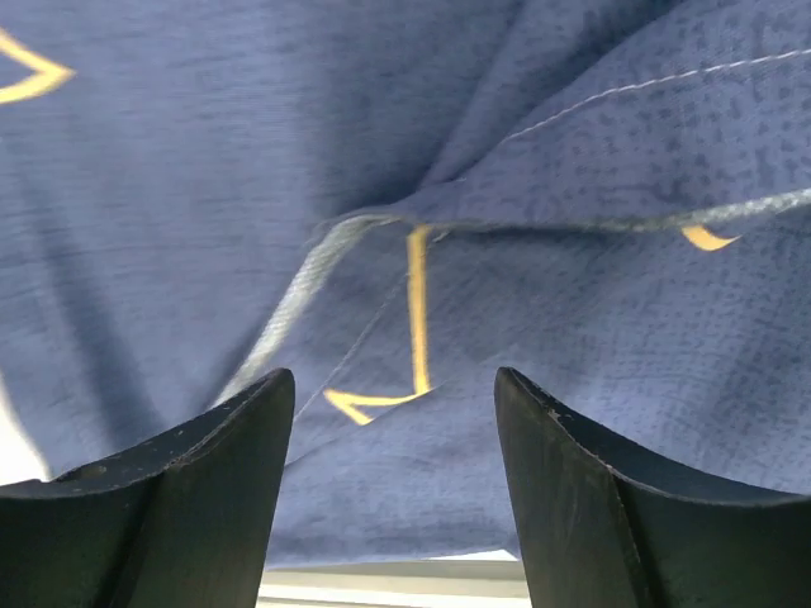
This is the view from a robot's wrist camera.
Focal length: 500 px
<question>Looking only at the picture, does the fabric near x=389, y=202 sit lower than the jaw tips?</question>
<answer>no</answer>
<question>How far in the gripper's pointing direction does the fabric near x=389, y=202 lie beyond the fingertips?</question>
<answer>approx. 29 millimeters</answer>
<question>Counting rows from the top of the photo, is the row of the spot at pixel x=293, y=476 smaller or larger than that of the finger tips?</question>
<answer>larger</answer>
